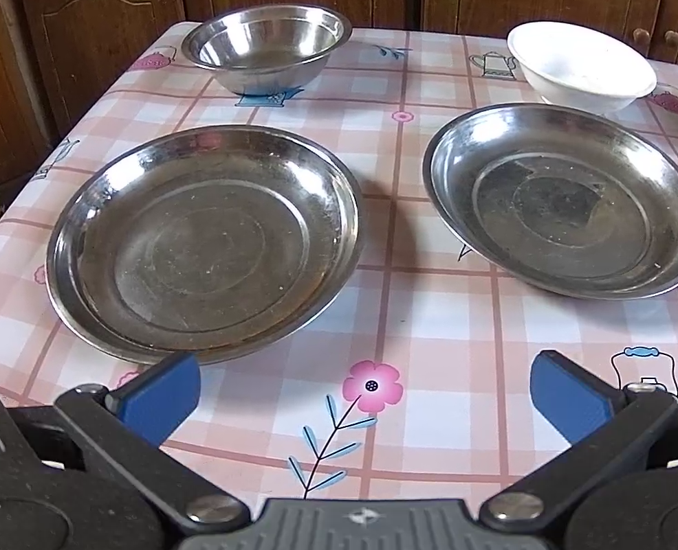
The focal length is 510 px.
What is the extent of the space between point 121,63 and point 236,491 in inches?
33.78

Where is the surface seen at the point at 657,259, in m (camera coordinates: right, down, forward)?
(0.219, -0.008, 0.307)

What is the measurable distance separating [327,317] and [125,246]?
0.508 ft

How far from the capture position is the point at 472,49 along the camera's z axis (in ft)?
1.745

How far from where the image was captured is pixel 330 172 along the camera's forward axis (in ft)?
1.166

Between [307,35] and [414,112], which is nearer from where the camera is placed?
[414,112]

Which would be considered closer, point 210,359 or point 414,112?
point 210,359

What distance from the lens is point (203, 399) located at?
26.7 cm

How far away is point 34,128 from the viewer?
3.132 ft

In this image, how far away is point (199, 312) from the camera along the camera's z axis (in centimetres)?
30.6

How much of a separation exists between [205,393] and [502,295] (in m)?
0.183

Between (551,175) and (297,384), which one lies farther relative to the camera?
(551,175)

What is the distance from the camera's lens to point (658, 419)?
79 mm

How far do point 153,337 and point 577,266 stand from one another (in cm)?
27.0

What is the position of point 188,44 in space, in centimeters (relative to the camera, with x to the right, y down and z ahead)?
(-15.3, -22.7, 46.2)

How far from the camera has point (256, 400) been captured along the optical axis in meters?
0.267

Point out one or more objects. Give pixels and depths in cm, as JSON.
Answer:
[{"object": "worktop", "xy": [425, 321], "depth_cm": 29.6}]

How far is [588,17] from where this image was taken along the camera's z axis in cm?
64.0
